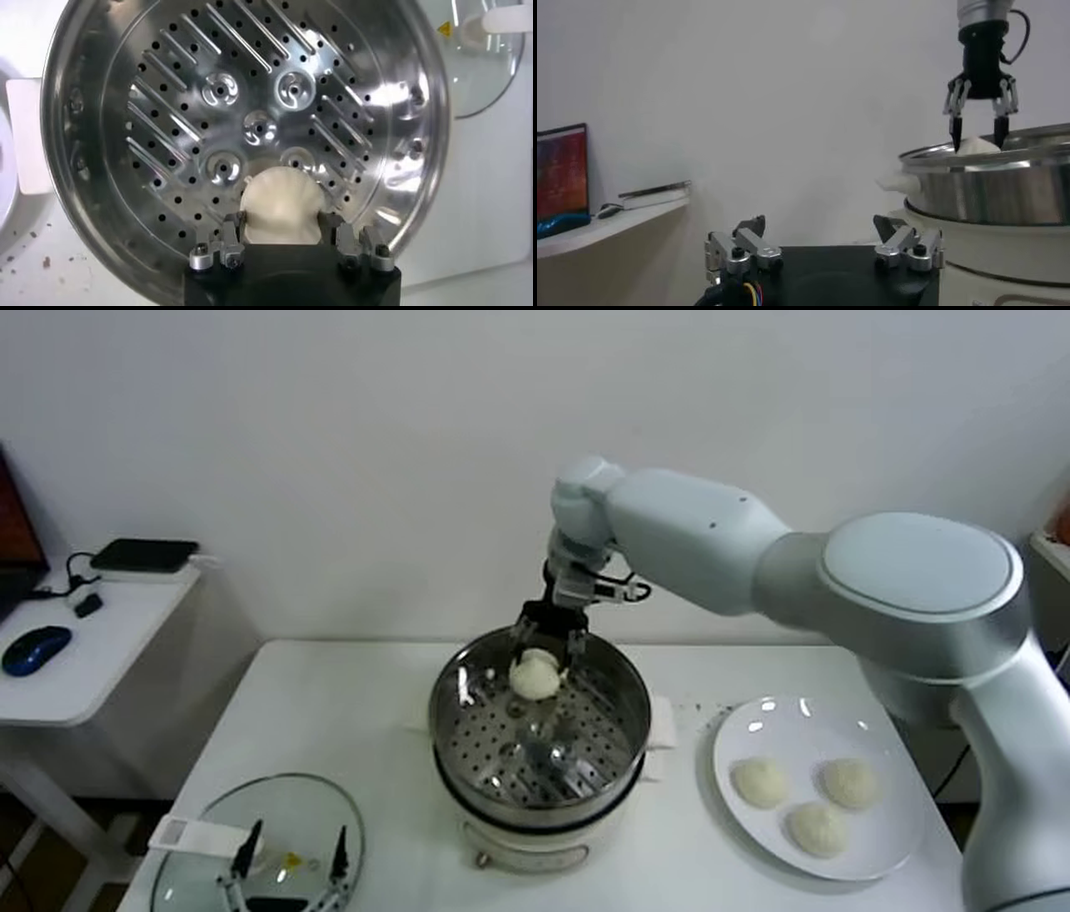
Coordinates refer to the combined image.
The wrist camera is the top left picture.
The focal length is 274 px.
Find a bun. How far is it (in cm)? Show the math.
Location: (281, 206)
Endpoints: (241, 205), (324, 205)
Apparent span = 324 - 241 = 83 px
Real span ≈ 7.3 cm
Distance = focal length * real span / apparent span = 274 * 7.3 / 83 = 24.1 cm
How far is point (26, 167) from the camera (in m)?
0.189
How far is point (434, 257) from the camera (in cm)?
50.9
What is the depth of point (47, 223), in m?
0.365
